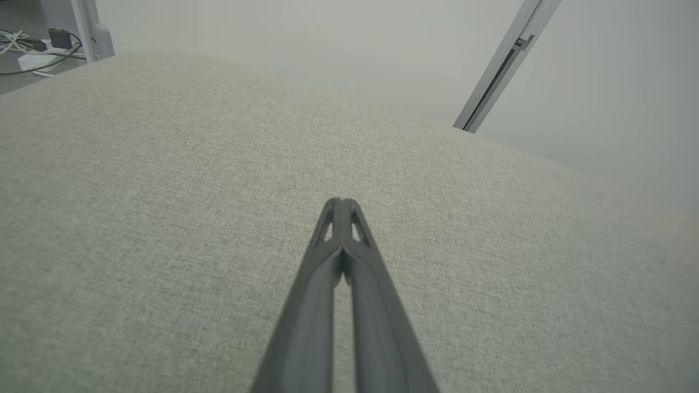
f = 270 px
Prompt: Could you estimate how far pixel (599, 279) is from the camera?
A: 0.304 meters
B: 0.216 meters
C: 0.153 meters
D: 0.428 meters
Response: B

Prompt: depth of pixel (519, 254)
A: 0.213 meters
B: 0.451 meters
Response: A

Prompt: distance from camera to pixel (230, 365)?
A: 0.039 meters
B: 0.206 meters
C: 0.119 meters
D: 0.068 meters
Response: C

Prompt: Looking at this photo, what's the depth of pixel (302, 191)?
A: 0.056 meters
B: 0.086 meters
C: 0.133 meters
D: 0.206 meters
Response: D

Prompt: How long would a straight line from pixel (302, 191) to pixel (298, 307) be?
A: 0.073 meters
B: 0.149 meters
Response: B

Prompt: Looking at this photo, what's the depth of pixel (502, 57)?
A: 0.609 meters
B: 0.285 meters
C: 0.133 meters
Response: A

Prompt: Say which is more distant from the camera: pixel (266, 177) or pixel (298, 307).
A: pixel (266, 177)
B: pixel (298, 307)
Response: A

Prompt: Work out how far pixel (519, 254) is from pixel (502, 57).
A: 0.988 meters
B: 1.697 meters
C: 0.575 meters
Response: C

